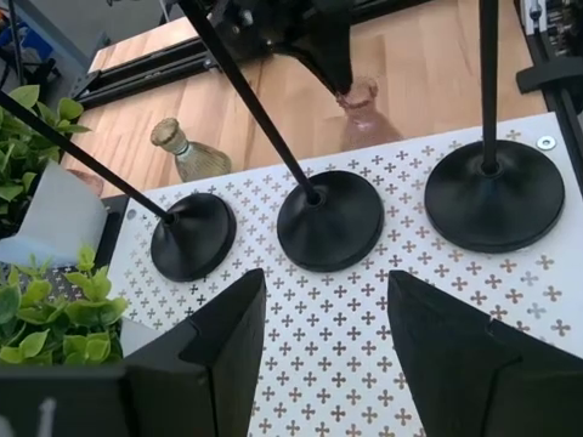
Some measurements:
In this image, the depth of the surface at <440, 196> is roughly 22.0 cm.
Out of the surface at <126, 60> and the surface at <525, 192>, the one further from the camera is the surface at <126, 60>.
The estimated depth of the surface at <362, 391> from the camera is 19.7 cm.
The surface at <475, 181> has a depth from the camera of 20.3 cm.
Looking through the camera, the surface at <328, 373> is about 20.8 cm away.
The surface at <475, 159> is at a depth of 20.4 cm.
